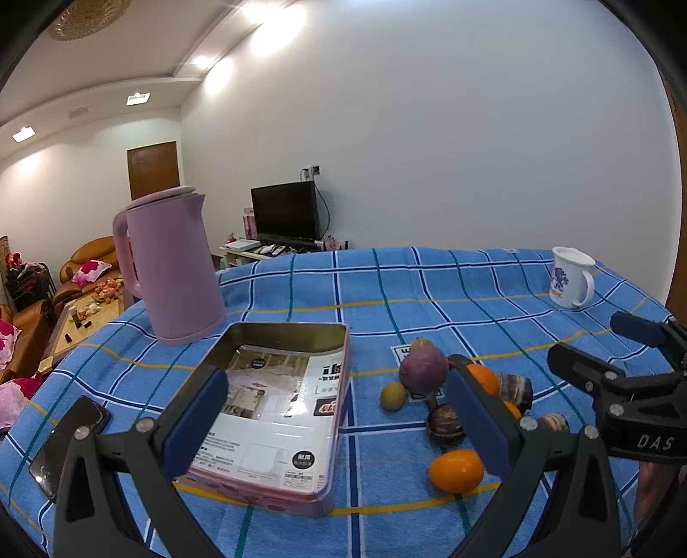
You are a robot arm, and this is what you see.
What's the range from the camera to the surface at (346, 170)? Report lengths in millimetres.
~1683 mm
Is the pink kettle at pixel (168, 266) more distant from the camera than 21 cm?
yes
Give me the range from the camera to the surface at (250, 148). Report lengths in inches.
~87.6 in
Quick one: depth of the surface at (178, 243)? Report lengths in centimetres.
~31.9 cm
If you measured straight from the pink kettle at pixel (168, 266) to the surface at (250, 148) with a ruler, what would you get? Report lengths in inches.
~96.3 in
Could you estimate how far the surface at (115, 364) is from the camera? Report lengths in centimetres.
~28.1 cm
